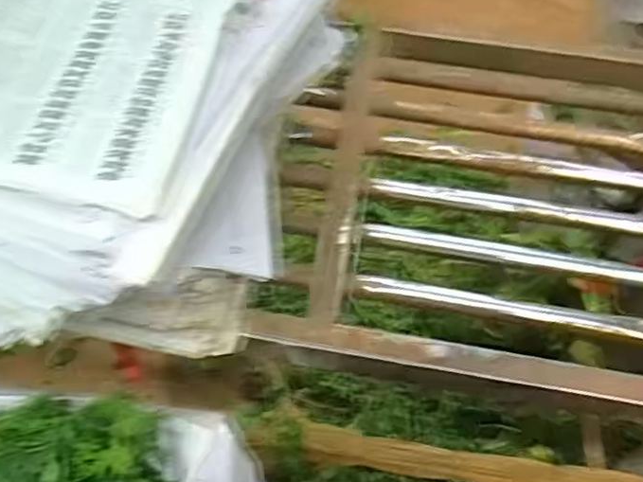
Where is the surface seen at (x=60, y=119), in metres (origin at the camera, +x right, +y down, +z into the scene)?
(-0.179, -0.082, 0.419)

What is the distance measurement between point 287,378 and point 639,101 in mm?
759

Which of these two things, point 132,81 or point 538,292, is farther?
point 538,292

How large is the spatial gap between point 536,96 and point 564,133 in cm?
6.0

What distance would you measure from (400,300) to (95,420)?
10.75 inches

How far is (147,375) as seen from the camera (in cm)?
124.8

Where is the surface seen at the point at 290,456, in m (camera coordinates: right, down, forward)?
(-0.060, 0.401, 1.124)

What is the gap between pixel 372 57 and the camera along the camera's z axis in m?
0.737

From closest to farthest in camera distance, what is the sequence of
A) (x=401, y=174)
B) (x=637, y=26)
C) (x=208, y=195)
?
1. (x=208, y=195)
2. (x=401, y=174)
3. (x=637, y=26)

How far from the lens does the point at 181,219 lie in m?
0.403

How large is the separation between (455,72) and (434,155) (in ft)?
0.452

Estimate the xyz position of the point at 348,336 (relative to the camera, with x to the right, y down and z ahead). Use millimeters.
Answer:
(21, 79, 505)

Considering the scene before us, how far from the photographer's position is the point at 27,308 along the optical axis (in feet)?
1.243

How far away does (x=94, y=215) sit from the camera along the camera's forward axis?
14.95 inches

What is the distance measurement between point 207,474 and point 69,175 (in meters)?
0.225

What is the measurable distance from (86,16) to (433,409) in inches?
39.54

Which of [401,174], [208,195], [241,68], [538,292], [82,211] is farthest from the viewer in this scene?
[538,292]

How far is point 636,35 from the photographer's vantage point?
1.124m

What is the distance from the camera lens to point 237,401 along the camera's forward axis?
3.925 ft

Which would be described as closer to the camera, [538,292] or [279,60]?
[279,60]

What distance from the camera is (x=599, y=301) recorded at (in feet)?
3.215

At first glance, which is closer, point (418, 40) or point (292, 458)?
point (418, 40)

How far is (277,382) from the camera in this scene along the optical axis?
1163 millimetres
